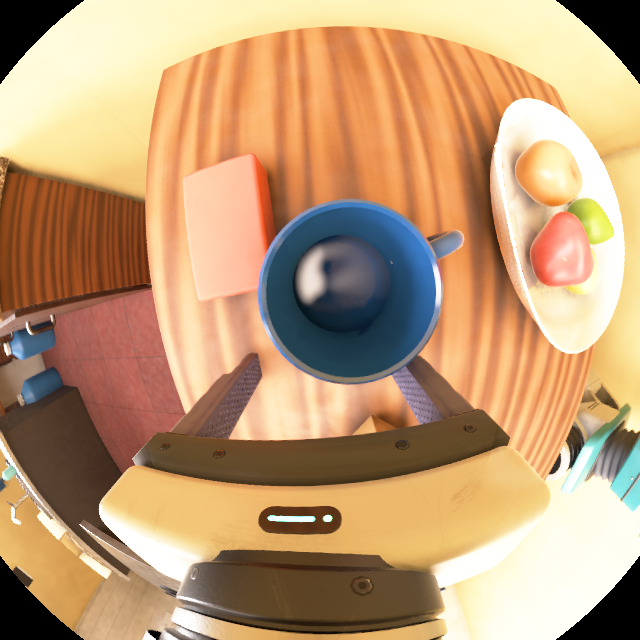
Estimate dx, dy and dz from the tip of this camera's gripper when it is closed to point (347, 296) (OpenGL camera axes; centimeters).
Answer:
(2.0, 5.3, 1.8)

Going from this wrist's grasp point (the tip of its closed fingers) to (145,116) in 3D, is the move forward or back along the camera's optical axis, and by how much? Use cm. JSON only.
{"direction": "forward", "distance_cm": 7.3}

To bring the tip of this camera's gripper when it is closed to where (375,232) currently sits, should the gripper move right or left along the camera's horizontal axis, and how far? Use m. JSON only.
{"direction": "right", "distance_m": 0.033}

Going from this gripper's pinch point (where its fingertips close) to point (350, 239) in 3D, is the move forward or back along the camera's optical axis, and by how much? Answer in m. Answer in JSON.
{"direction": "back", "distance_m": 0.028}

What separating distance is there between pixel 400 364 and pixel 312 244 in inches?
4.47

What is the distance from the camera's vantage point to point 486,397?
0.698 ft

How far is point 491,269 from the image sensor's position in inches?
7.25

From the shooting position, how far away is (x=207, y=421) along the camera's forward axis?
0.343 feet

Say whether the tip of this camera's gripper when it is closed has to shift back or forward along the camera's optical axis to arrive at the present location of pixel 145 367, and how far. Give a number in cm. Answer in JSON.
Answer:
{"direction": "forward", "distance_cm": 89.1}

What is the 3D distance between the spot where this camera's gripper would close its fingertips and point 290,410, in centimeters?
6.1

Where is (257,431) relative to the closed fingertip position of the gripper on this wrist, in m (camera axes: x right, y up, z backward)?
(-0.066, -0.081, -0.019)

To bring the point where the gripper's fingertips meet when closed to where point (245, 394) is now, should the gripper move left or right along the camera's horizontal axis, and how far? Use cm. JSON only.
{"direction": "left", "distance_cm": 5.5}

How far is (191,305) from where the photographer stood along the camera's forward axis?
198 millimetres

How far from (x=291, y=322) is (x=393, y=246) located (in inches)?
3.14

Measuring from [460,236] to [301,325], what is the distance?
0.116 metres

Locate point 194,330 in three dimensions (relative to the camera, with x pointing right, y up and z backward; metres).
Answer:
(-0.117, -0.010, -0.203)

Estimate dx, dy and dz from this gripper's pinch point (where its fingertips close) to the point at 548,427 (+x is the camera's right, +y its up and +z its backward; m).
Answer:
(0.360, -0.136, -0.022)

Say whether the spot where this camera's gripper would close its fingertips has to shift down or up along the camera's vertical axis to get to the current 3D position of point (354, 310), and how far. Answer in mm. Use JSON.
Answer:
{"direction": "up", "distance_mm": 42}

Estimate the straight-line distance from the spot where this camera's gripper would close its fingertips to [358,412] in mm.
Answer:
66

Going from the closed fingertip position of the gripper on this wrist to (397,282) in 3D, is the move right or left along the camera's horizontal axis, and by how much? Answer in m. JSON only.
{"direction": "right", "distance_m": 0.055}
